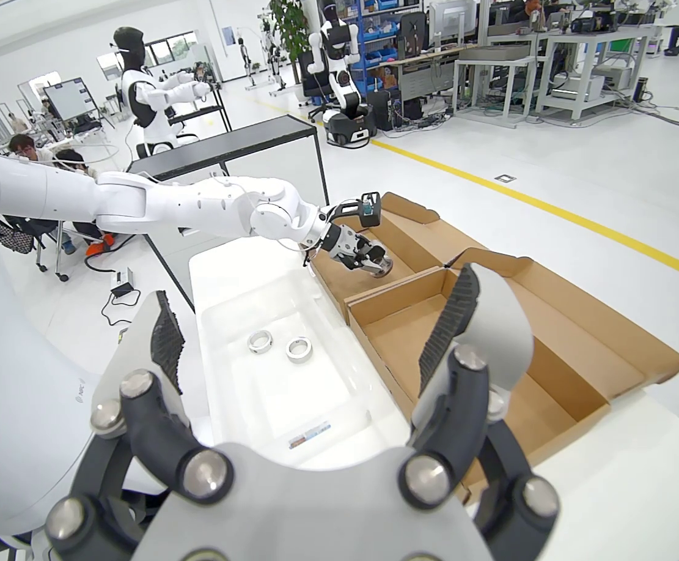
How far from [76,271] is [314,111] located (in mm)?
3467

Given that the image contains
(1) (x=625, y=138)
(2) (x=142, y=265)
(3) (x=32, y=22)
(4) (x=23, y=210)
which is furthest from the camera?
(3) (x=32, y=22)

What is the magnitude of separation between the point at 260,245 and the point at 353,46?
398.8 cm

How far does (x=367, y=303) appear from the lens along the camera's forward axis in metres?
0.555

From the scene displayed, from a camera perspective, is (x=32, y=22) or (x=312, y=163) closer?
(x=312, y=163)

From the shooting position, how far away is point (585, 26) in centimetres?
288.4

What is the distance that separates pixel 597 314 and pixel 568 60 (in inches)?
179.26

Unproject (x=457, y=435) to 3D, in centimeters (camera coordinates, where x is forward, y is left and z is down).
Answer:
(6.5, -2.5, 3.4)

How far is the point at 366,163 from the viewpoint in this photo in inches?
126.54

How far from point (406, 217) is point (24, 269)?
357.6cm

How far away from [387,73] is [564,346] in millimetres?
4502

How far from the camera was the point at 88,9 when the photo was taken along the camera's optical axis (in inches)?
163.39

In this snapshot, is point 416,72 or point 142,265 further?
point 416,72

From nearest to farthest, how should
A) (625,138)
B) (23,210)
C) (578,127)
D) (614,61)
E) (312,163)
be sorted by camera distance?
1. (23,210)
2. (312,163)
3. (625,138)
4. (578,127)
5. (614,61)

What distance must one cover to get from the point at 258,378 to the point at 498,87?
16.894ft

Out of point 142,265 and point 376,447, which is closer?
point 376,447

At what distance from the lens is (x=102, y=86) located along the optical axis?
4755 mm

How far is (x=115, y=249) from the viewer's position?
2413mm

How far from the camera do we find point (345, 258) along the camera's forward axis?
0.599 meters

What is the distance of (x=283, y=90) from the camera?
195.74 inches

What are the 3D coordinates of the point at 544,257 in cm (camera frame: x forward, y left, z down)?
(176.2, -121.1, -13.4)

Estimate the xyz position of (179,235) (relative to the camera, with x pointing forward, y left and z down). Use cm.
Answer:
(108.4, 62.3, -17.2)

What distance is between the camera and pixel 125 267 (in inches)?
84.72
